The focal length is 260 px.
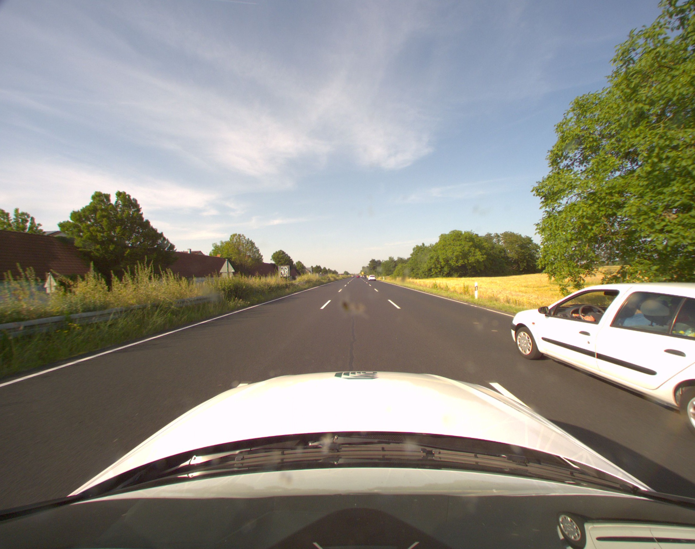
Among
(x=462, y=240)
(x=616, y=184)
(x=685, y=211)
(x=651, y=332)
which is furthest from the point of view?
(x=462, y=240)

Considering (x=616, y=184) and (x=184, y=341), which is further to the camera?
(x=616, y=184)

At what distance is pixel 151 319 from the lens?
7.74 metres

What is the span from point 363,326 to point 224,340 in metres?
3.70

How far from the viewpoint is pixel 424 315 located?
372 inches

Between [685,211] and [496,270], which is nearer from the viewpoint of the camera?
[685,211]

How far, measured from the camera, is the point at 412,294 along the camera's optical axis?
1923cm

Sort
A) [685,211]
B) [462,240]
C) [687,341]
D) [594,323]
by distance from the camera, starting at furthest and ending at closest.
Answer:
1. [462,240]
2. [685,211]
3. [594,323]
4. [687,341]

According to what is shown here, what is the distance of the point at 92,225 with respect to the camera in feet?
85.7

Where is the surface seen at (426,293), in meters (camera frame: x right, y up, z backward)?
(5.69, -1.56, -19.93)

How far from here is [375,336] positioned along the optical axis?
630cm

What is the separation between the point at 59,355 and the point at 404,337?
7.06 m

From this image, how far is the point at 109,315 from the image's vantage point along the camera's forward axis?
23.4 ft

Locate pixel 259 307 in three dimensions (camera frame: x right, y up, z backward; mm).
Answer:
(-4427, -1646, -12472)

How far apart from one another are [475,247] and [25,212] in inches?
2741

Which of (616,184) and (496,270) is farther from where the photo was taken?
(496,270)

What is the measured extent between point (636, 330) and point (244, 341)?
21.6 feet

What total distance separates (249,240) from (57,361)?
58242mm

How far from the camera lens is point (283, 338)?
6352 mm

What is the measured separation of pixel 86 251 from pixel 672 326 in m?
37.9

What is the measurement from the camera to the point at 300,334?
6.88 m

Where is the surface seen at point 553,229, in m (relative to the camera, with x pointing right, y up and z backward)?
(6.41, 1.36, -8.28)

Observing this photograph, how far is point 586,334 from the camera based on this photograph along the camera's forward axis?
11.2 ft
